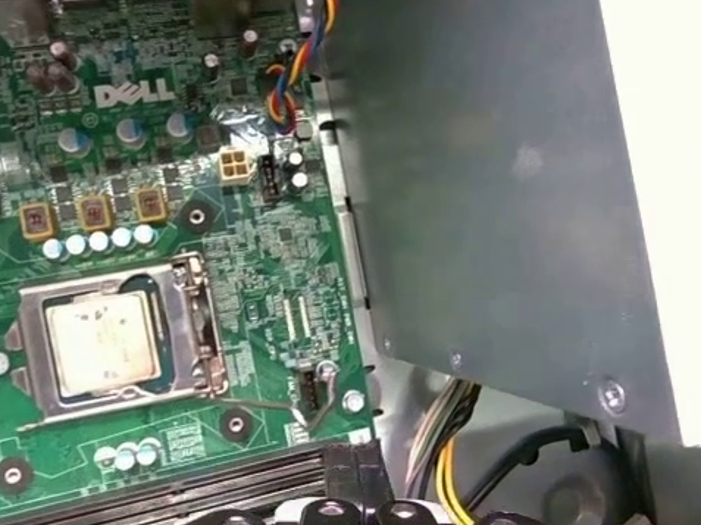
Which is nearer to us in this shot, point column 528, row 522 or point column 165, row 75?
point column 528, row 522
Depth-wise, point column 565, row 263 or point column 197, row 418: which comes first?
point column 565, row 263
Compared with point column 576, row 524, is point column 18, row 105 closer to the camera?
Yes.
Work out how far point column 356, row 68 is from the camera's viewpoint. Measure in millimetres. No need to be exact.
195
